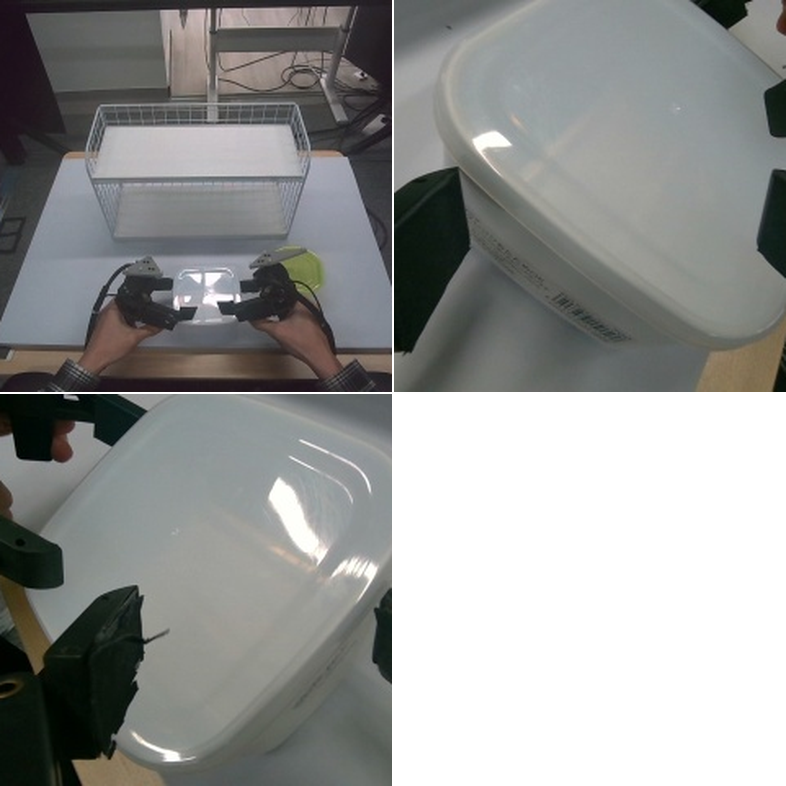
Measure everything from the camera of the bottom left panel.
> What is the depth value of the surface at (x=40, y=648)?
24.7 centimeters.
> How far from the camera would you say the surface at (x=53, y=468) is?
30.4 centimeters.
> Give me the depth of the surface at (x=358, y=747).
12.8 centimeters.
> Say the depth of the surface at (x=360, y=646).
14.2 centimeters.
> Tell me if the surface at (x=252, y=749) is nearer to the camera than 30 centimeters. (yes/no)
Yes.
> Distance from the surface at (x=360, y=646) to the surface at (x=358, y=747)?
3.9 centimeters.
